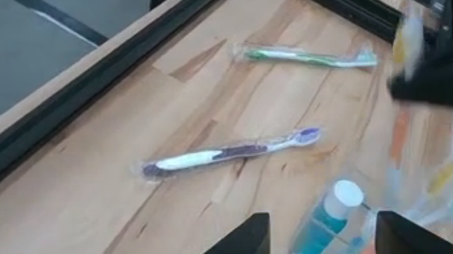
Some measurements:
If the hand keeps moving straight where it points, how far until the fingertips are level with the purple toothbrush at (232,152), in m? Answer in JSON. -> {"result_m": 0.285}
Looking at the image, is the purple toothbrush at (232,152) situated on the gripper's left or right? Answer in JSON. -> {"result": "left"}
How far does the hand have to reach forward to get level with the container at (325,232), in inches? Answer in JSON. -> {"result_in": 7.0}
